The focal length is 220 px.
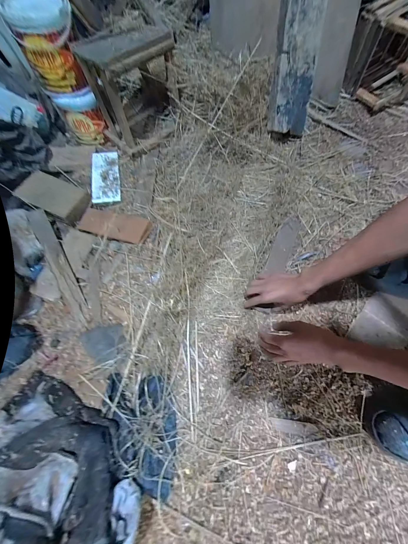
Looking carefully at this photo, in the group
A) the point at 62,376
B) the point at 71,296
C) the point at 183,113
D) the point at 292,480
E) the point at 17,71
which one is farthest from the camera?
the point at 17,71

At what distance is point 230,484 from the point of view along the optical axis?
421mm

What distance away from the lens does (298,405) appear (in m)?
0.47

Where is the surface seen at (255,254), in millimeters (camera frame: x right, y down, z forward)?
(151, -50, 633)

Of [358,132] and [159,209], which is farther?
[358,132]

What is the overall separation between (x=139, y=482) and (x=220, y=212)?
0.69 metres

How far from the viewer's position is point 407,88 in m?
0.79

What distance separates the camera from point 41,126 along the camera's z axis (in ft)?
2.71

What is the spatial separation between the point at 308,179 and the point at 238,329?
57.7 centimetres

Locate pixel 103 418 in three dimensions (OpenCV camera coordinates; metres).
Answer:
(-0.210, 0.307, 0.452)

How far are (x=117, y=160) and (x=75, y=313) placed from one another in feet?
1.81

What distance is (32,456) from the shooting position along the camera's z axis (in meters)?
0.39

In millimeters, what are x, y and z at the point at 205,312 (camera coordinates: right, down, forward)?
(4, 106, 567)

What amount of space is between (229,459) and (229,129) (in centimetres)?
92.9

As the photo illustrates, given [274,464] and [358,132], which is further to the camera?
[358,132]

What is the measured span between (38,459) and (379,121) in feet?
4.73

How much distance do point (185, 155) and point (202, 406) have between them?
814mm

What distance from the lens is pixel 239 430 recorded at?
0.46m

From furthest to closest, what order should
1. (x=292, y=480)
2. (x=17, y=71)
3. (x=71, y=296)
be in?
(x=17, y=71)
(x=71, y=296)
(x=292, y=480)

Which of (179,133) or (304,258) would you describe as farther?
(179,133)

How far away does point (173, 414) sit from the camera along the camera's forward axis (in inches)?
18.64

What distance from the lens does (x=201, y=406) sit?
1.589ft

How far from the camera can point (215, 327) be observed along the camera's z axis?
0.55 metres
